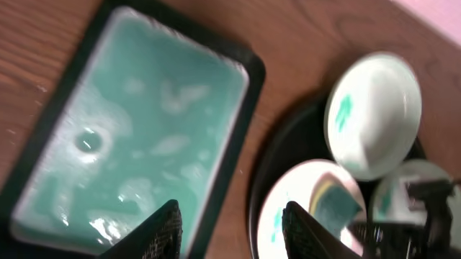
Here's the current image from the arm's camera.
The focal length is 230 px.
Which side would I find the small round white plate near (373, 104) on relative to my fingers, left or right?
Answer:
right
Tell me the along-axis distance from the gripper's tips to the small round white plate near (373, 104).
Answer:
about 27.1 cm
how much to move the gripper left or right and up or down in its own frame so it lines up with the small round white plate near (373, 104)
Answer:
right by 21.9 cm; down by 5.1 cm
